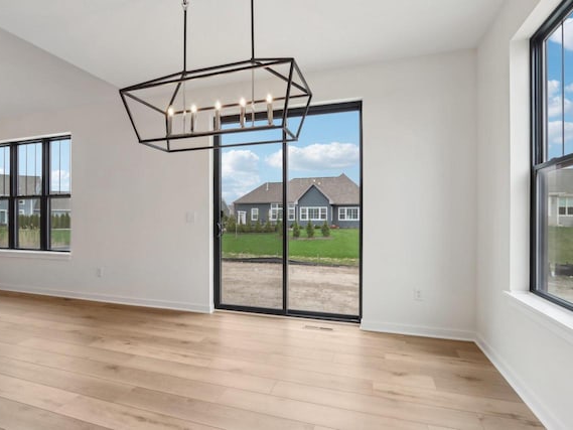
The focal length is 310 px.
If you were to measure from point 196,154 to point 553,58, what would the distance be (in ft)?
10.7

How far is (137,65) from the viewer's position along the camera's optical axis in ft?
10.5

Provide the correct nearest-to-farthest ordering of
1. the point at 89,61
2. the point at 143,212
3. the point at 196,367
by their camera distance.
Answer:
the point at 196,367 < the point at 89,61 < the point at 143,212

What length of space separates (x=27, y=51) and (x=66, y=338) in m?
3.05

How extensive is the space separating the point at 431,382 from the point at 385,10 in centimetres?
276

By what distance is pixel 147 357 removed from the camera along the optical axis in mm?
2561

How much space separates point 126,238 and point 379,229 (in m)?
3.21

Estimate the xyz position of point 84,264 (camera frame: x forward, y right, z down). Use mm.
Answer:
(4319, -2881, 701)

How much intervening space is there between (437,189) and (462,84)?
1.01 meters

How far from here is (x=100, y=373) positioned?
2.30 meters

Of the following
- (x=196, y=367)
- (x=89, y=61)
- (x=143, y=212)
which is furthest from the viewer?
(x=143, y=212)

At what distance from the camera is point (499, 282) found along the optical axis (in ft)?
8.09

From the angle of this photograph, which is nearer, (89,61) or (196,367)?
(196,367)

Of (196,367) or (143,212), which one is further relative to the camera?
(143,212)

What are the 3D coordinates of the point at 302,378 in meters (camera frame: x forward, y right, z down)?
(2.27, 0.11, 1.19)

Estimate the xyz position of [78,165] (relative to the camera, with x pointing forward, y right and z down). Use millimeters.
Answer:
(4327, -2974, -704)

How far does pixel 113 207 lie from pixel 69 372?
2.37 meters

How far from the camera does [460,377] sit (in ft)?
7.59

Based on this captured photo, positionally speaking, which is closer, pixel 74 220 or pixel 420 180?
pixel 420 180

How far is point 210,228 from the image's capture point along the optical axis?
148 inches

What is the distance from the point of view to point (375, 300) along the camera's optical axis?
3.22 metres

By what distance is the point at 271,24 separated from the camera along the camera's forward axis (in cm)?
256

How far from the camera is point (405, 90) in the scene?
10.3ft
